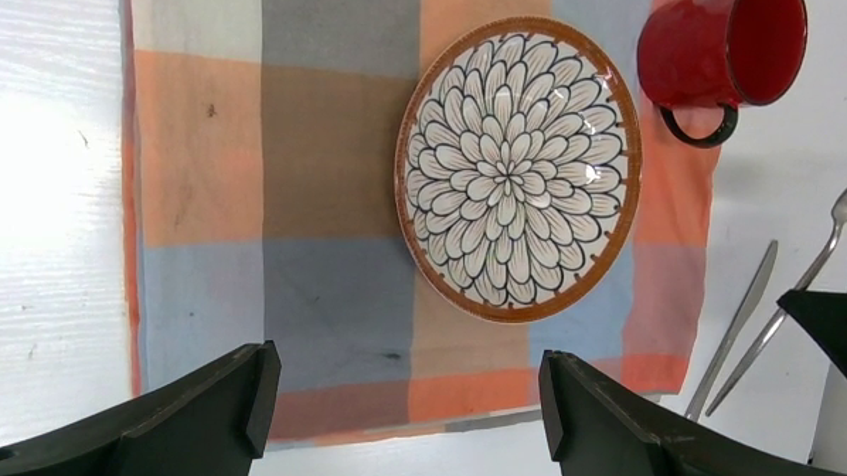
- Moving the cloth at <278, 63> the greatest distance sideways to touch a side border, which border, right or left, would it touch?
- right
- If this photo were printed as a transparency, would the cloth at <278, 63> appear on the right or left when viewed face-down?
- right
